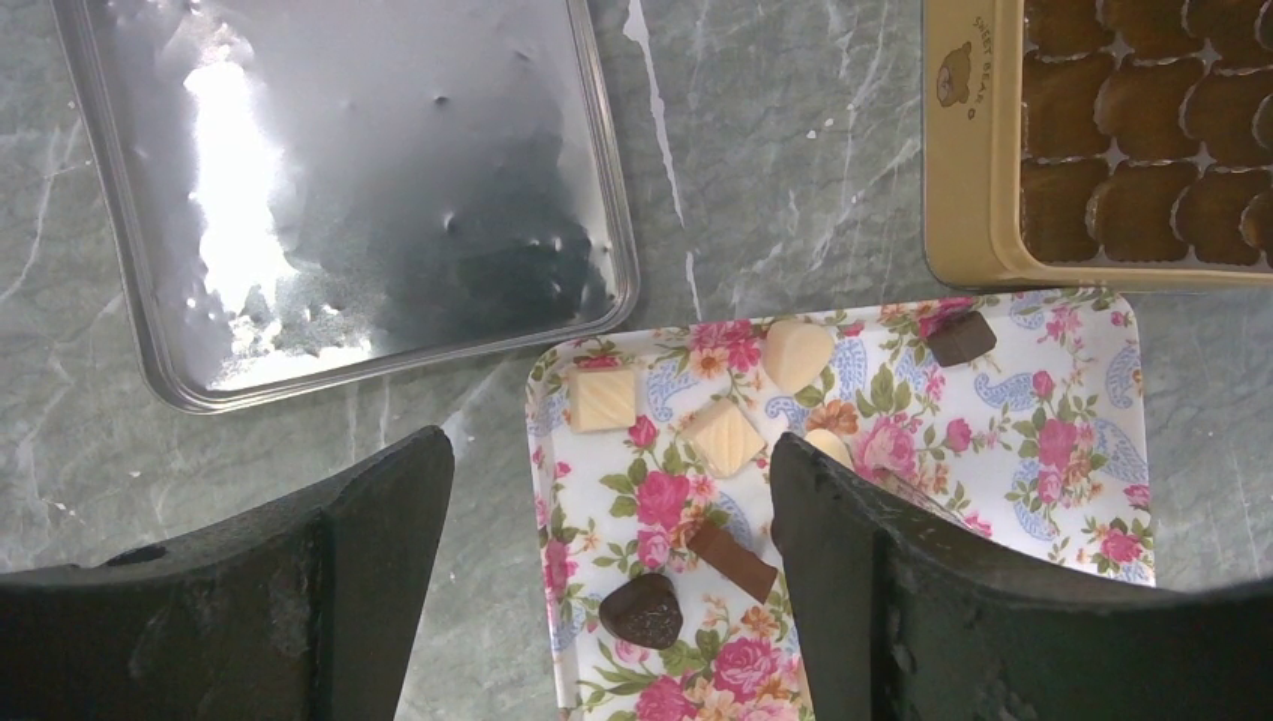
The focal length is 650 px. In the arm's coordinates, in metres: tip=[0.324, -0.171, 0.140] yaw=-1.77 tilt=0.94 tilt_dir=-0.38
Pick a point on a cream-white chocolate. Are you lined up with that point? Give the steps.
Cream-white chocolate: pixel (797, 341)
Where the gripper would land if lowered vertically: (548, 415)
Offset right in the image ≈ 0.100 m
Offset up in the image ≈ 0.032 m
Image right, in the arm's axes = (cos(yaw), sin(yaw)) = (cos(-1.77), sin(-1.77)) = (-0.198, -0.980)
Image up, in the arm's axes = (-sin(yaw), cos(yaw)) = (0.980, -0.198)
Move = offset right × image right + offset up × image up = 0.100 × (-0.198, -0.980) + 0.032 × (0.980, -0.198) = (0.012, -0.104) m
Goal = tip + move = (0.324, -0.171) + (0.012, -0.104) = (0.336, -0.275) m
Distance to move = √(0.012² + (-0.104)²) = 0.105 m
Lined up (within 0.02 m)? 0.105 ≥ 0.02, so no
